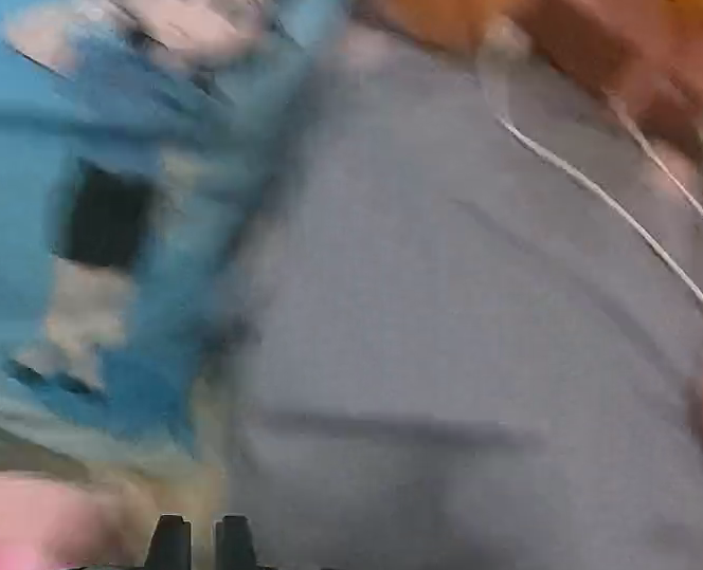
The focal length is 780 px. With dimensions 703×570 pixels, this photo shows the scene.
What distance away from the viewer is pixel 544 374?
23.9cm

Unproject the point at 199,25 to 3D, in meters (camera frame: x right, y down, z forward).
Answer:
(-0.062, -0.113, 0.324)

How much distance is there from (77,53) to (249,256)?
4.93 inches

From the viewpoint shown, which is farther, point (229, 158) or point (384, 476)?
point (229, 158)

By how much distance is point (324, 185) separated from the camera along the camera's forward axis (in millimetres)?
310

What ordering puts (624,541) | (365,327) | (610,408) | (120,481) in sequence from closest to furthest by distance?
(624,541)
(610,408)
(365,327)
(120,481)

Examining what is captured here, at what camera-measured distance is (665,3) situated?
426 millimetres

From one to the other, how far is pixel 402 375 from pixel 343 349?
0.079 feet

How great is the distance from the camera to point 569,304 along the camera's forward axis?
10.23 inches

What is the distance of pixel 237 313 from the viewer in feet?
1.223

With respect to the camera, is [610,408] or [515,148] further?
[515,148]

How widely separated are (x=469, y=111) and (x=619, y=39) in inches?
6.23

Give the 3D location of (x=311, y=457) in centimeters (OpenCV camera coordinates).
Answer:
(-1.3, 5.8, 26.0)

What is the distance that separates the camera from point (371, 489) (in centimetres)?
24.7

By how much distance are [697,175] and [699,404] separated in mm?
235

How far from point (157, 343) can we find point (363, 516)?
0.144 metres

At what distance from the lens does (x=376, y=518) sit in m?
0.244

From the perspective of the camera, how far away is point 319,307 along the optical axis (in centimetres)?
27.5

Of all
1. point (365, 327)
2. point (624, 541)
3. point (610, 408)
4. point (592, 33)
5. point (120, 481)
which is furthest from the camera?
point (592, 33)

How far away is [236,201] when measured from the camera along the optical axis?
36.9 centimetres

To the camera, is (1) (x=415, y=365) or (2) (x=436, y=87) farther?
(2) (x=436, y=87)

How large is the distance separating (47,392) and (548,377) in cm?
20.6

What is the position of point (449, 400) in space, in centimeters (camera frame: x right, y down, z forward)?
(3.1, 3.5, 23.9)
